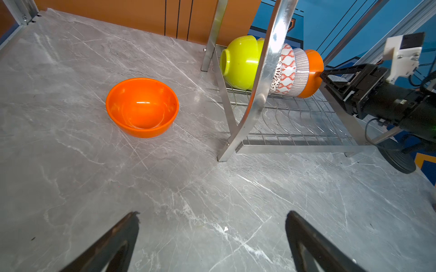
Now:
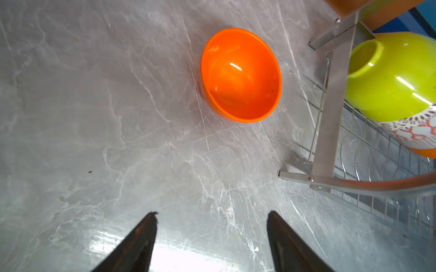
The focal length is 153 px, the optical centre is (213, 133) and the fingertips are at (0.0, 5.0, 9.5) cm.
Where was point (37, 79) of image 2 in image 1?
out of view
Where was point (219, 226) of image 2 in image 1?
[181, 226]
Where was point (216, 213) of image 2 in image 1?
[174, 216]
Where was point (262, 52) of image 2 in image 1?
[154, 85]
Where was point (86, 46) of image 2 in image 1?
[11, 141]
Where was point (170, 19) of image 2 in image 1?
[84, 97]
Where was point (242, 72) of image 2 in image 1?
[150, 103]
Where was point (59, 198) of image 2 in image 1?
out of view
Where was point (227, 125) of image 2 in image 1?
[157, 144]
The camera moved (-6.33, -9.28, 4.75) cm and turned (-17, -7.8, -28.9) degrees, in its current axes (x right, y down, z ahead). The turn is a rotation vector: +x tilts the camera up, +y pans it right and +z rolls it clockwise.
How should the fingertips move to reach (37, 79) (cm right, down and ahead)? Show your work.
Same point in image 1: out of view, so can't triangulate
Estimated depth ≈ 16.5 cm
Right of the camera ≈ -19.1 cm
Down from the camera ≈ -5.5 cm
Offset = (right, down, depth) - fingertips = (-19.1, -5.5, 16.5) - (0.0, 5.0, 9.5) = (-19.1, -10.5, 7.0) cm
Would closing now pinch that exact spot? no
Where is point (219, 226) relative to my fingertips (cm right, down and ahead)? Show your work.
Same point in image 1: (181, 226)
Lens distortion: small
With the camera's turn undone = (181, 226) rotated by (17, 7.8, 28.9) degrees = (179, 154)
Disparity in y = 154 - 226 = -72 px
Pixels from centre = 154 - 133 = 21 px
Depth = (focal length · move down - pixels from centre · move ahead) / disparity = (153 · (-9.28) - 21 · 4.75) / (-72) = (-1419.84 - 99.75) / (-72) = -1519.59 / (-72) = 21.1 cm
Right of the camera ≈ 0.8 cm
Down from the camera ≈ 12.1 cm
Offset = (right, down, depth) - fingertips = (0.8, 12.1, 21.1) - (0.0, 5.0, 9.5) = (0.8, 7.1, 11.6) cm
Would closing now pinch that exact spot? no
